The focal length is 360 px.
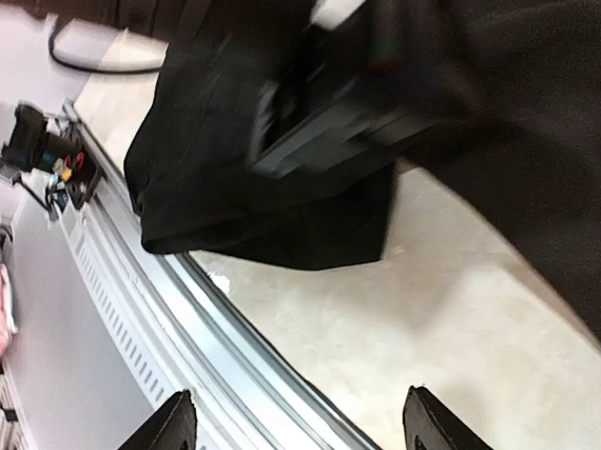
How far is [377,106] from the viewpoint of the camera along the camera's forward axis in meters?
0.082

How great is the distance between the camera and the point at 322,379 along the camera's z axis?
226mm

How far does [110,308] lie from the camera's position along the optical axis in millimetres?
349

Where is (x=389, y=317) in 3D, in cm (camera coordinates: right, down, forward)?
(5.6, 5.8, 21.7)

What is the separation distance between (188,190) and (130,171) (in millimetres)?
139

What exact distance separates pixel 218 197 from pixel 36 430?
525 millimetres

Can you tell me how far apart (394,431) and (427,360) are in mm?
51

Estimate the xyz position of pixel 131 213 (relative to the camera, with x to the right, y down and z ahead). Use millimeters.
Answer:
(-186, -13, 367)

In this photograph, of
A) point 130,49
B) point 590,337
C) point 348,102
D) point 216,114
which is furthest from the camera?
point 130,49

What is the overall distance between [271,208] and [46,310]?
420 millimetres

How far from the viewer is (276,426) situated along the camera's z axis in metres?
0.232

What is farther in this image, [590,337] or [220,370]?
[220,370]

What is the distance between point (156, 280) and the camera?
0.322 m

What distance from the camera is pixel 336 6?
8.7cm

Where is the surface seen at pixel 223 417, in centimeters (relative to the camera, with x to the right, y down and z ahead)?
(-6.1, 15.3, 25.3)

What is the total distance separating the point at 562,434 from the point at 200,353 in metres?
0.271

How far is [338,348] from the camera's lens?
8.94 inches

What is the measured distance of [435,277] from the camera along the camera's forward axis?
209 millimetres

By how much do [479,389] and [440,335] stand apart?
4.2 cm

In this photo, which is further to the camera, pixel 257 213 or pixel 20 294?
pixel 20 294

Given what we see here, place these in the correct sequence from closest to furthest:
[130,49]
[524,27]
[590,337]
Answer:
[590,337] → [524,27] → [130,49]

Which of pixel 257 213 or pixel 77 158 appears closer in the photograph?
pixel 257 213

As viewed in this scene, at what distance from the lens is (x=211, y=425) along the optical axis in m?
0.256
